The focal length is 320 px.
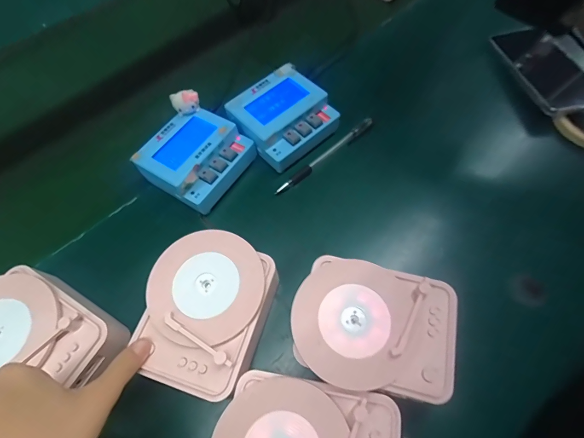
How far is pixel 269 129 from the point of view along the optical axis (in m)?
0.37

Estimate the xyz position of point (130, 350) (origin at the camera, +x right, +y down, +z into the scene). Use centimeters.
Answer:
(-12.8, 10.4, 25.5)

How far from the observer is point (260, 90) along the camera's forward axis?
0.39m

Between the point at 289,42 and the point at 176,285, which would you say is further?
the point at 289,42

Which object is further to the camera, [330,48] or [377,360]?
[330,48]

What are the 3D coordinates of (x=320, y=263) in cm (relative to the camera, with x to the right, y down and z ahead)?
(2.6, 4.0, 29.1)

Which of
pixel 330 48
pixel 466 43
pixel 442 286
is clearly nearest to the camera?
pixel 442 286

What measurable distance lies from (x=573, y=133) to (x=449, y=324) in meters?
0.30

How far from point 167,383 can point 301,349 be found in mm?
110

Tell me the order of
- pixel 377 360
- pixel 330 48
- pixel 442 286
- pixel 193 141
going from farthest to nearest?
pixel 330 48
pixel 193 141
pixel 442 286
pixel 377 360

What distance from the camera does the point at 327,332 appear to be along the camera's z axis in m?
0.26

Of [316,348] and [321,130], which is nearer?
[316,348]

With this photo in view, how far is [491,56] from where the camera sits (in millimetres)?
437

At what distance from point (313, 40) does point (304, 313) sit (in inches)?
18.19

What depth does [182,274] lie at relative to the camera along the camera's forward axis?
0.28 meters

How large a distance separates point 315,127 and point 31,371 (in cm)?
33.3

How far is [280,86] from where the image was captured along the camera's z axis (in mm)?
394

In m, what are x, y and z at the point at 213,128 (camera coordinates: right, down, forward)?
(-0.090, -0.104, 0.371)

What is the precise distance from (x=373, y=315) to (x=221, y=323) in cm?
15.9

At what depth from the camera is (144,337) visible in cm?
26.9

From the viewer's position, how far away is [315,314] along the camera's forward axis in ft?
0.88

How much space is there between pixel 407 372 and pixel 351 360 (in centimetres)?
4.4

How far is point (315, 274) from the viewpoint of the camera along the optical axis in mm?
287
